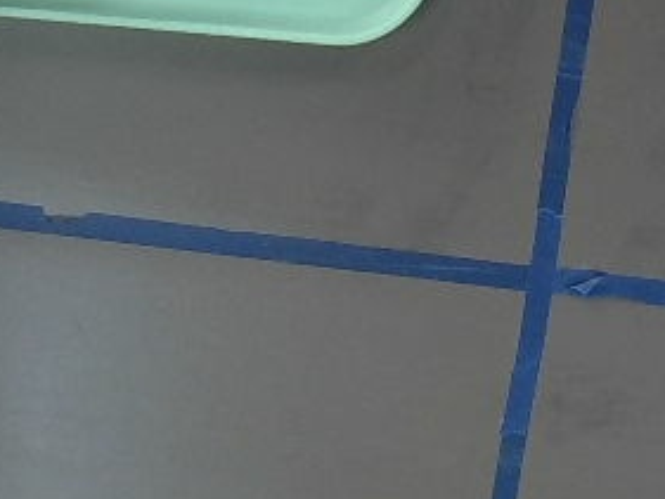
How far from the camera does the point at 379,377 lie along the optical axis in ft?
1.38

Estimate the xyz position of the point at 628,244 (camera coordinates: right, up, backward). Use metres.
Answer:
(0.112, 0.002, -0.414)

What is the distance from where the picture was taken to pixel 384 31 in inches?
15.41

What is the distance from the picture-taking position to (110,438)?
1.385 feet

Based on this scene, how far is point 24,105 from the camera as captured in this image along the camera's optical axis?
40.8 centimetres

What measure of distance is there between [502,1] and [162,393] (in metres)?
0.19

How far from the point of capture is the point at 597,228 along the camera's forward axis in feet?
1.36

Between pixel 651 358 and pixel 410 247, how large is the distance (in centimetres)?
10.3

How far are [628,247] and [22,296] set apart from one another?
0.23m

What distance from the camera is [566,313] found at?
0.42 metres

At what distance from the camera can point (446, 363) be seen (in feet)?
1.38

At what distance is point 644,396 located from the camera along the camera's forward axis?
0.42m

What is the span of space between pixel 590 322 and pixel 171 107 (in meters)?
0.18

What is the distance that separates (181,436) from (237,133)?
0.12 m

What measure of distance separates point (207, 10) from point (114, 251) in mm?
94

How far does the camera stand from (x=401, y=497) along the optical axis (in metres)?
0.42

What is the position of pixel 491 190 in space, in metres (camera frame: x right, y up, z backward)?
(0.059, 0.022, -0.412)

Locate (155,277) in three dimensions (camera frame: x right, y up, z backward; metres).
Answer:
(-0.067, -0.011, -0.415)
